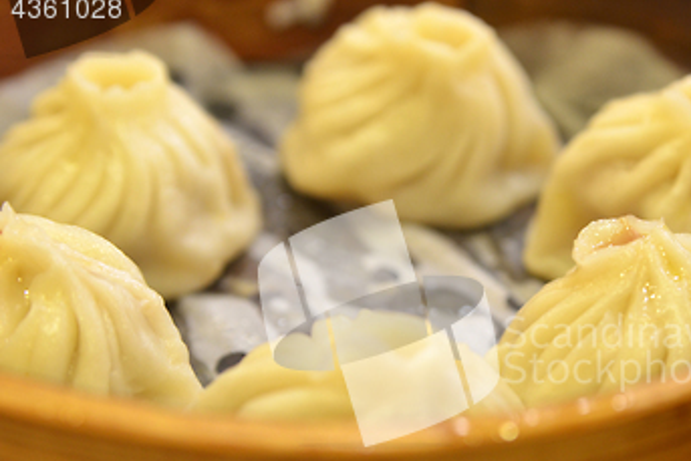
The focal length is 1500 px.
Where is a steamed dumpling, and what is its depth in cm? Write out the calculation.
Pixel: (329, 385)
Opposite edges: (200, 397), (490, 365)
Span in the image = √((490 − 200)² + (397 − 365)²) = 292 px
Real span ≈ 5.0 cm
Distance = focal length × real span ÷ span in the image = 1500 × 5.0 ÷ 292 = 25.7 cm
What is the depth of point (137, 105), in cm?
34.9
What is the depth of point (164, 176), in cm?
35.2
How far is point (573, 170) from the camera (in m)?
0.348
